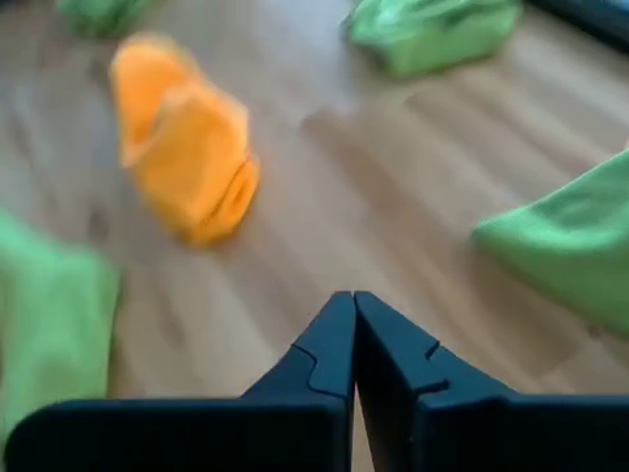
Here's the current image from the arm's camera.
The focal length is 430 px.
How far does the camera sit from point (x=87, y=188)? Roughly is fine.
40 cm
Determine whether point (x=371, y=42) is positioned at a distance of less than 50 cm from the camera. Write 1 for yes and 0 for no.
1
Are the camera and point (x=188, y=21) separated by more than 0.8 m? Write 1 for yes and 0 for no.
0
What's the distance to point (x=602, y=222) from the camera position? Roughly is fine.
27 cm
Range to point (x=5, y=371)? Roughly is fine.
26 cm
